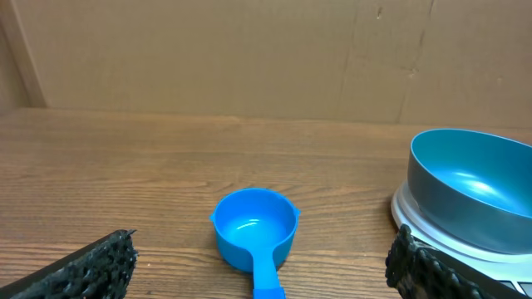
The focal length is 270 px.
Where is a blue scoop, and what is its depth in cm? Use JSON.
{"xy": [255, 215], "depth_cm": 32.3}
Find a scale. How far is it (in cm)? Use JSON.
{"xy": [507, 267], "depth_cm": 26.1}
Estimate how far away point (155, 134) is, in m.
0.522
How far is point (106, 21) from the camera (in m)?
0.510
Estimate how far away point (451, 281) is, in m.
0.067
